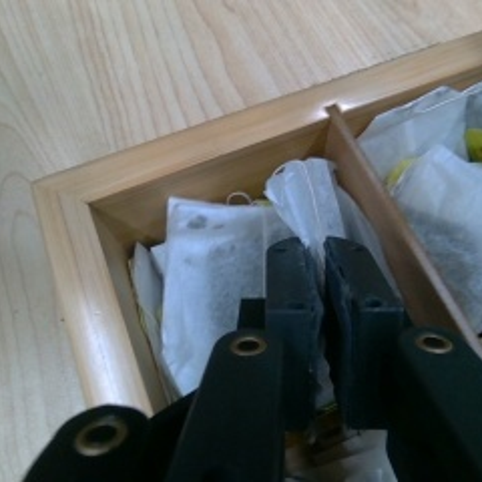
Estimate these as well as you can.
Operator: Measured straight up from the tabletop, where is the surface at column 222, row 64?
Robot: It's 0.000 m up.
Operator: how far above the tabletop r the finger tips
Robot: The drop is 0.060 m.
